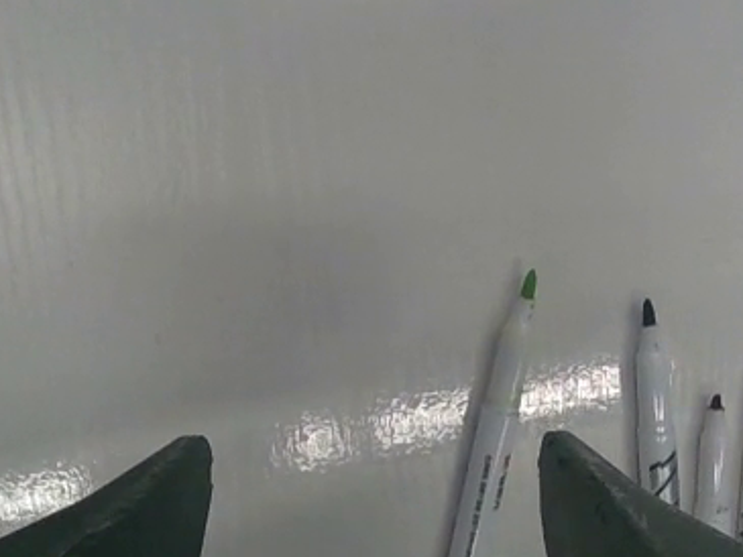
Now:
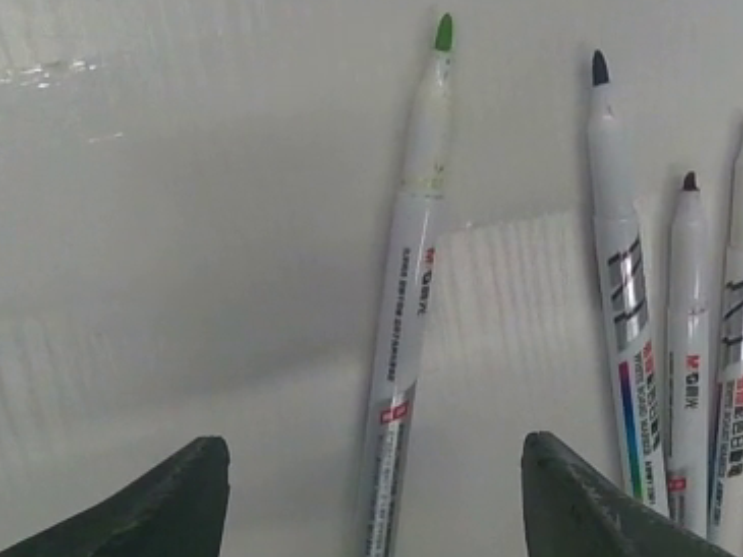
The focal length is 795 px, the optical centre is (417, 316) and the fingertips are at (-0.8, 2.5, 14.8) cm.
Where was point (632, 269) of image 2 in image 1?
[669, 476]
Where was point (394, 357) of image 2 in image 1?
[470, 546]
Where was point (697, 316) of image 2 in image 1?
[720, 513]
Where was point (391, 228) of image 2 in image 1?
[475, 435]
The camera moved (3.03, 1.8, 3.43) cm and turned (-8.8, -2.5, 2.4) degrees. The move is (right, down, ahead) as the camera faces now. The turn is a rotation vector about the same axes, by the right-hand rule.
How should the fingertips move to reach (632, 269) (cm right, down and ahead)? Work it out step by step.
In image 1: (669, 476)
Lens distortion: small
Without the rotation = (669, 476) rotated by (8.8, 2.5, -2.4) degrees = (707, 342)
Shift in x = 707 − 632 = 75 px
Pixels from centre = 707 − 417 = 290 px
Depth = (focal length × move right − pixels from centre × move ahead) ÷ shift = (795 × 3.03 − 290 × 3.43) ÷ 75 = (2408.85 − 994.7) ÷ 75 = 1414.15 ÷ 75 = 18.9 cm
Right of the camera = (x − centre x) × depth ÷ focal length = (632 − 417) × 18.9 ÷ 795 = 5.1 cm
Down from the camera = (y − centre y) × depth ÷ focal length = (269 − 316) × 18.9 ÷ 795 = -1.1 cm
From the fingertips = (right, down, depth) − fingertips = (5.1, -1.1, 18.9) − (-0.8, 2.5, 14.8) = (5.9, -3.6, 4.1) cm
If I closed now, would that point be between the fingertips? no
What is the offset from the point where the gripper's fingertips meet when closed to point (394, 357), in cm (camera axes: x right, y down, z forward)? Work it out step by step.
In image 1: (470, 546)
Lens distortion: small
Without the rotation = (470, 546) rotated by (8.8, 2.5, -2.4) degrees = (510, 416)
Shift in x = 510 − 394 = 116 px
Pixels from centre = 510 − 417 = 93 px
Depth = (focal length × move right − pixels from centre × move ahead) ÷ shift = (795 × 3.03 − 93 × 3.43) ÷ 116 = (2408.85 − 318.99) ÷ 116 = 2089.86 ÷ 116 = 18.0 cm
Right of the camera = (x − centre x) × depth ÷ focal length = (394 − 417) × 18.0 ÷ 795 = -0.5 cm
Down from the camera = (y − centre y) × depth ÷ focal length = (357 − 316) × 18.0 ÷ 795 = 0.9 cm
From the fingertips = (right, down, depth) − fingertips = (-0.5, 0.9, 18.0) − (-0.8, 2.5, 14.8) = (0.3, -1.6, 3.2) cm
If I closed now, would that point be between the fingertips? no
